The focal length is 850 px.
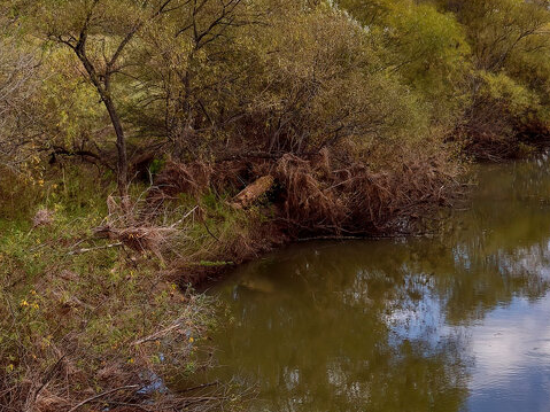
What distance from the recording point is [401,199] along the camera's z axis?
23.1 m

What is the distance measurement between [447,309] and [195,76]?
26.6 feet

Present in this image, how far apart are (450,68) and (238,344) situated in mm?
20573

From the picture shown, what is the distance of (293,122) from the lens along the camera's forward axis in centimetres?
2163

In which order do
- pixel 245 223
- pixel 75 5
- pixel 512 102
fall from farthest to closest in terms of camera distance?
pixel 512 102 > pixel 245 223 > pixel 75 5

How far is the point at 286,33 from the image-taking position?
2076 centimetres

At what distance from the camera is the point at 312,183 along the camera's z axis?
20940 millimetres

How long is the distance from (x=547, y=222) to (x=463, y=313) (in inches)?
372

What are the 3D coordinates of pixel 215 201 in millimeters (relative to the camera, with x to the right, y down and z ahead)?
(-1404, -128, 20647)

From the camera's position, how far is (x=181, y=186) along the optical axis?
66.3ft

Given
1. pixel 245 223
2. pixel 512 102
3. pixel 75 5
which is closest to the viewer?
pixel 75 5

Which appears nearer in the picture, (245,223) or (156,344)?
(156,344)

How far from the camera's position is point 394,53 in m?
30.6

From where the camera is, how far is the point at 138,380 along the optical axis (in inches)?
404

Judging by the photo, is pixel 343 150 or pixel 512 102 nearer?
pixel 343 150

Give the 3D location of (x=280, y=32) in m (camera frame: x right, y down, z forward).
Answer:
(0.15, -4.26, 20.66)

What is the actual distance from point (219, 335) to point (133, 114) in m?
7.17

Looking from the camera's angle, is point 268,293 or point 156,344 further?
point 268,293

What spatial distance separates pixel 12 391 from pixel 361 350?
734 centimetres

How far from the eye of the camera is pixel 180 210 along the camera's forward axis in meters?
19.2

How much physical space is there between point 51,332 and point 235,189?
12.3 meters

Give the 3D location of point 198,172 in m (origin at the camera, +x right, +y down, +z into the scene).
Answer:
(-1.79, -0.80, 20.33)

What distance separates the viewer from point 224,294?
59.2ft
